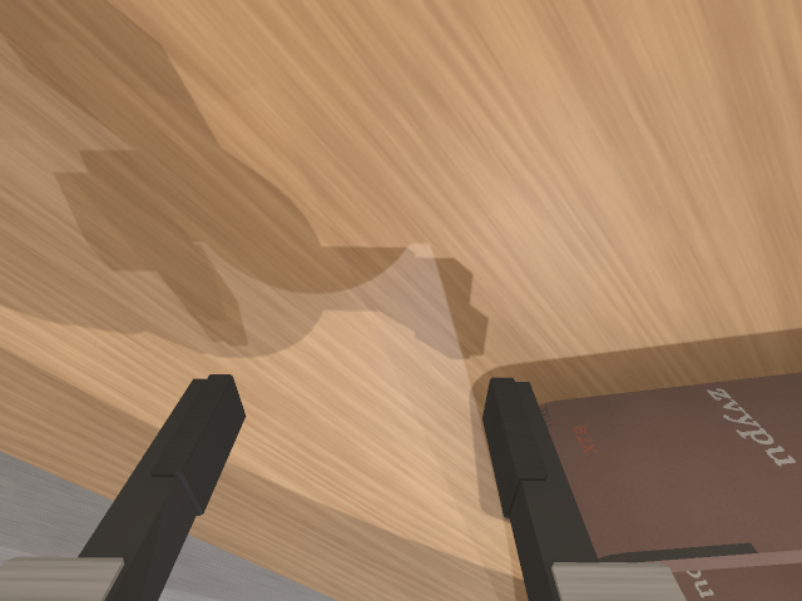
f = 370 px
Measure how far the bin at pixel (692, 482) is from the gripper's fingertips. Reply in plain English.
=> 9 centimeters from the fingertips.
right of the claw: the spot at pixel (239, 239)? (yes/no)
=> No
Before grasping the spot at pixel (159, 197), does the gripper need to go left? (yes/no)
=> Yes
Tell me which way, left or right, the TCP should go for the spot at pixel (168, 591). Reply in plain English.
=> Left, I think.
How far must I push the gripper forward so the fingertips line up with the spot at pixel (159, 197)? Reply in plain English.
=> 2 centimeters from the fingertips.
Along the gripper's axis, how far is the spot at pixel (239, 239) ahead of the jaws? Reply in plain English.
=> It's 2 centimeters.
